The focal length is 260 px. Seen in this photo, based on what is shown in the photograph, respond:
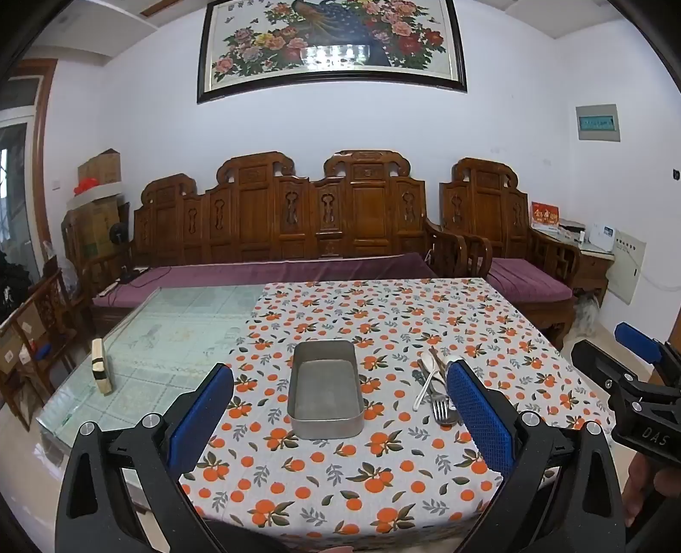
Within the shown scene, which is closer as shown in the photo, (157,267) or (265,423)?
(265,423)

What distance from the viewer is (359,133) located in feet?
4.773

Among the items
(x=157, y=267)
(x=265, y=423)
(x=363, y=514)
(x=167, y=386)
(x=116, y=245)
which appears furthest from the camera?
(x=157, y=267)

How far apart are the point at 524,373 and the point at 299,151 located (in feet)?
5.200

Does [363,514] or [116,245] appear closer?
[363,514]

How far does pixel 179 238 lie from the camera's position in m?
1.586

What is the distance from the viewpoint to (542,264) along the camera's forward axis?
1.338m

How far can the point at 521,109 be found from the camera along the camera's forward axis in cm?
129.7

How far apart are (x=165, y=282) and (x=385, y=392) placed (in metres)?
1.403

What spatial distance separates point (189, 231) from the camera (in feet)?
5.180

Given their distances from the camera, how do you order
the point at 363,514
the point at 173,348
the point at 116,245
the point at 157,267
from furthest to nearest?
the point at 157,267 > the point at 116,245 > the point at 173,348 > the point at 363,514

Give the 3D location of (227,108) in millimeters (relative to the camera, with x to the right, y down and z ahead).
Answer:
(-747, -1134, 1381)

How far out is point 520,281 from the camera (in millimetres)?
1117

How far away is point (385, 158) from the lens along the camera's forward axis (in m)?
1.480

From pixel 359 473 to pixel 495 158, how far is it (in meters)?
1.901

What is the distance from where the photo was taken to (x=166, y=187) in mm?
1523

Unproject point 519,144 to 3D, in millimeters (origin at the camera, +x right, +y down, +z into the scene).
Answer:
(1282, -967, 1395)

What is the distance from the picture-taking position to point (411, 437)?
0.363 m

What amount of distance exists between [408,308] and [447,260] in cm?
53.9

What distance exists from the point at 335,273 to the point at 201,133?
135.1cm

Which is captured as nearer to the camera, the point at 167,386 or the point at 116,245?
the point at 167,386

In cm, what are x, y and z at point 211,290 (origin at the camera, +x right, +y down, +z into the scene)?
(-49.5, 4.7, 92.8)

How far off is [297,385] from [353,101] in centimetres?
159.3
